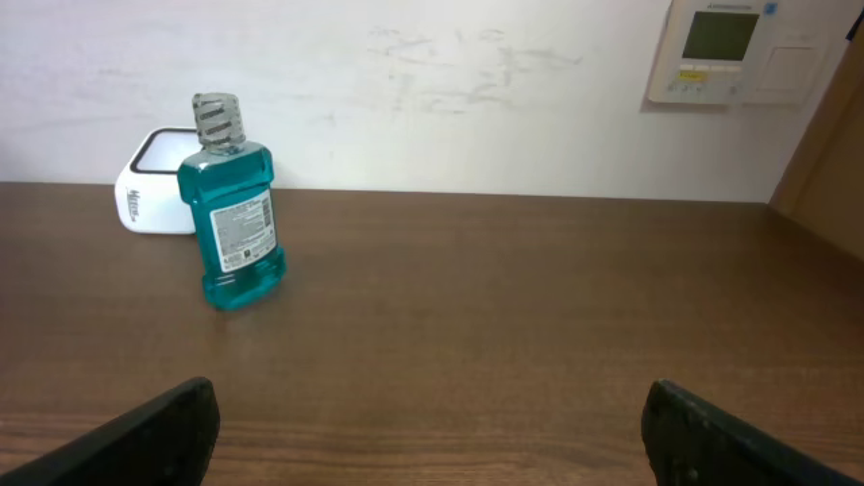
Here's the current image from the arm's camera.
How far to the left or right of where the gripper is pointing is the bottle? 6.2 inches to the left
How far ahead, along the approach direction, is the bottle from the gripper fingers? approximately 9.9 inches
